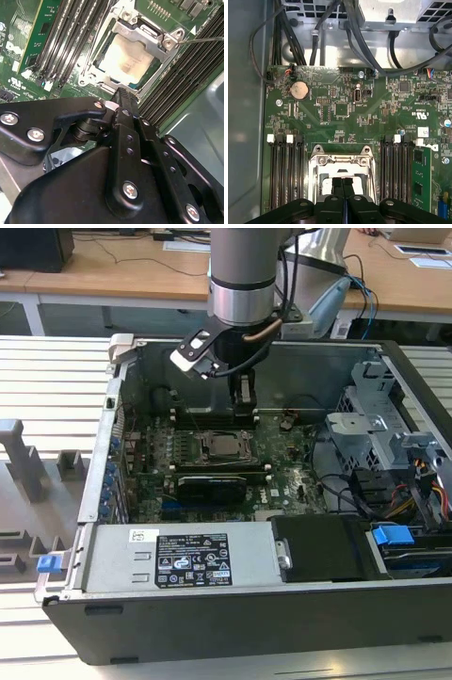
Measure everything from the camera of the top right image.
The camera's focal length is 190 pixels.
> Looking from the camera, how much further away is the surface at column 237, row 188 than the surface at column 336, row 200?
Around 45 millimetres.
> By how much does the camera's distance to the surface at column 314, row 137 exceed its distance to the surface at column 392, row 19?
Around 68 millimetres.
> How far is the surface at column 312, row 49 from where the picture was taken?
Around 234 millimetres.
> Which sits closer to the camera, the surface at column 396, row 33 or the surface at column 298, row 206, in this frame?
The surface at column 298, row 206.
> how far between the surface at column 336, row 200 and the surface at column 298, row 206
Around 23 millimetres.
